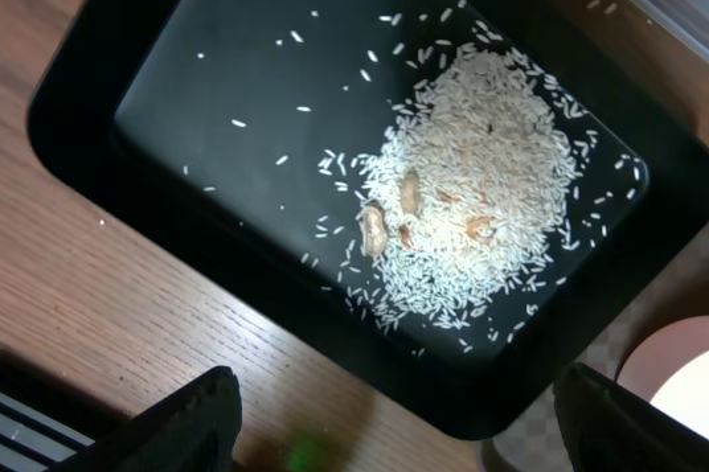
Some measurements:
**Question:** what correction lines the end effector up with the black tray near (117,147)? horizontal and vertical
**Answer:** Left by 14.4 cm, up by 1.6 cm.

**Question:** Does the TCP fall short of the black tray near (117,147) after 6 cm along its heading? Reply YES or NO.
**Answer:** YES.

